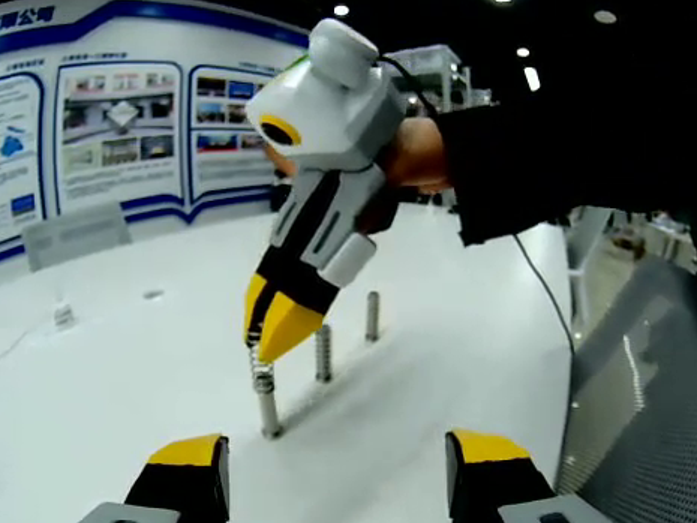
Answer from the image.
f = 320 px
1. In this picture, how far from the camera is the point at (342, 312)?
17.3 inches
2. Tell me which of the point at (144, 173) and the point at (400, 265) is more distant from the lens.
the point at (144, 173)
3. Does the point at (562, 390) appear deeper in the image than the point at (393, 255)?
no
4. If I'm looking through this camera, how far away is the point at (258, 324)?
7.9 inches
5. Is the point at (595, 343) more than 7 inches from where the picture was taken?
yes
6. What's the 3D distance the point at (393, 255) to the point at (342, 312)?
13.1 inches
